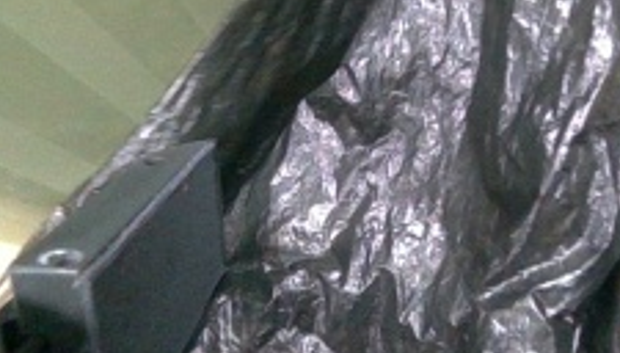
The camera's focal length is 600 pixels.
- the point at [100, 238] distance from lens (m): 0.071
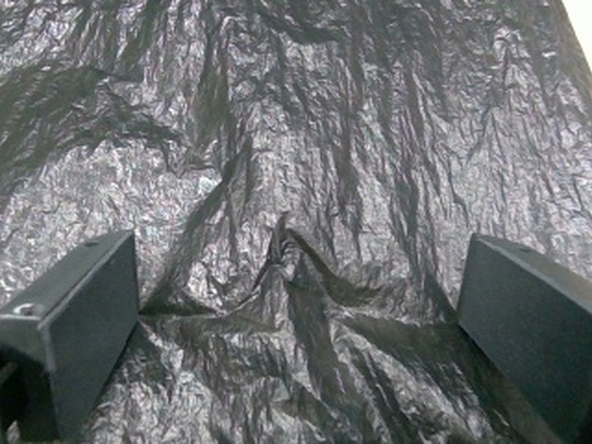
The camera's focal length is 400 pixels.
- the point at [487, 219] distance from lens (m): 0.112
